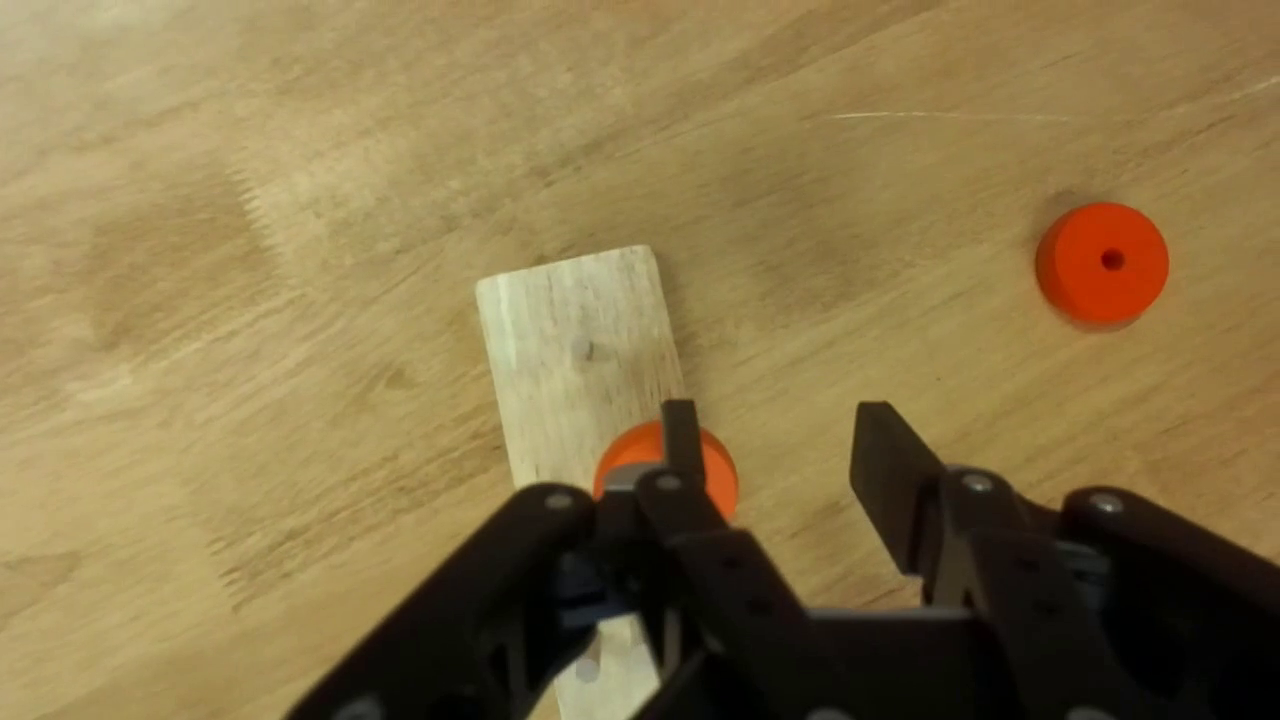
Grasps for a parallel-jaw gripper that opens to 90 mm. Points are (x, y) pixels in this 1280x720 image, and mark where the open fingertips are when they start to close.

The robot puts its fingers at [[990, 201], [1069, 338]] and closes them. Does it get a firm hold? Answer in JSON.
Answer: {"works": false, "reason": "slips"}

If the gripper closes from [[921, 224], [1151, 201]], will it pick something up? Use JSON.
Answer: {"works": false, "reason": "slips"}

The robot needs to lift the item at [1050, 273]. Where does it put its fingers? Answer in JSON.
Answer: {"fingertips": [[1059, 180], [1129, 353]]}

